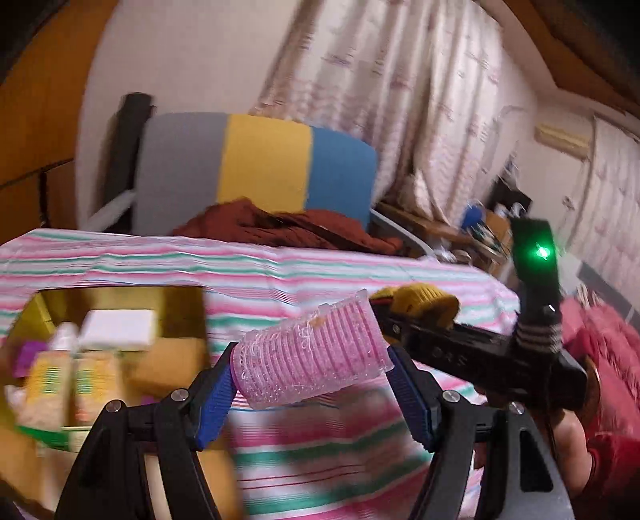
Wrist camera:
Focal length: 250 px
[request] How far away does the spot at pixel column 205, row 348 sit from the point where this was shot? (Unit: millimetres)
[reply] about 208 millimetres
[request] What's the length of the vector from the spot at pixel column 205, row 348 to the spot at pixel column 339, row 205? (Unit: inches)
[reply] about 40.2 inches
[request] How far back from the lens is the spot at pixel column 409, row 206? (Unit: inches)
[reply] about 53.2 inches
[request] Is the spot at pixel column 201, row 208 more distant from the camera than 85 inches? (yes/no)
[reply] no
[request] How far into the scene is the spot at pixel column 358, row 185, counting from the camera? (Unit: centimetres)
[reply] about 112.4 centimetres
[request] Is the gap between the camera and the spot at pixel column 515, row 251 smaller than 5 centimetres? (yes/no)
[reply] no
